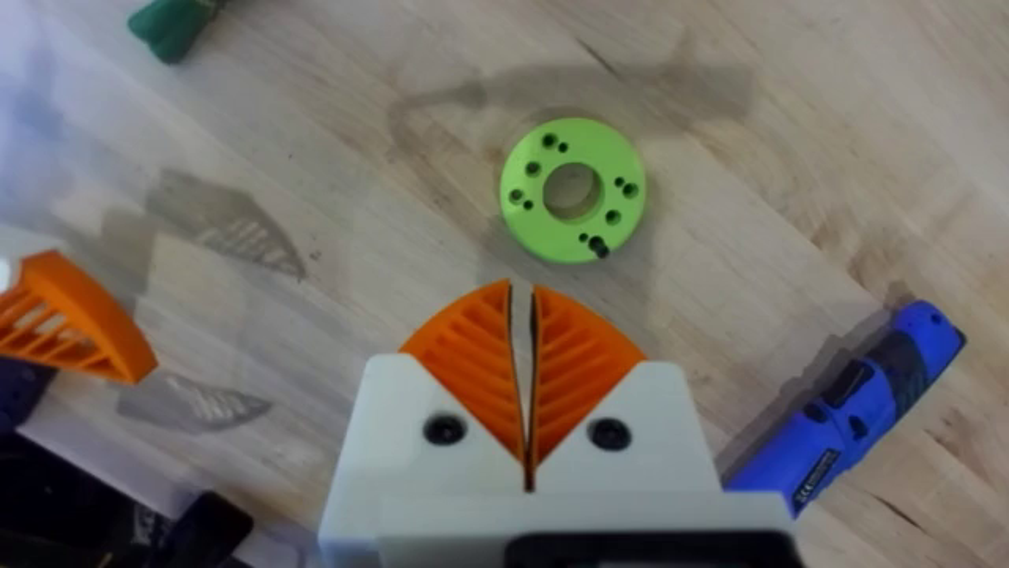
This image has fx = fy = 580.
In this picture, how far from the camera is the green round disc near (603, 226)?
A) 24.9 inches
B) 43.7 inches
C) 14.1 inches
C
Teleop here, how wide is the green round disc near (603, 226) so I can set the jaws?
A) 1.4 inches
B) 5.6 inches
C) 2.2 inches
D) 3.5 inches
D
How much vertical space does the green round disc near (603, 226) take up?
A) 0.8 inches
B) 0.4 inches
A
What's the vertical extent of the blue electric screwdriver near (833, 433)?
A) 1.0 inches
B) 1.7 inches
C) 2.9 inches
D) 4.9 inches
B
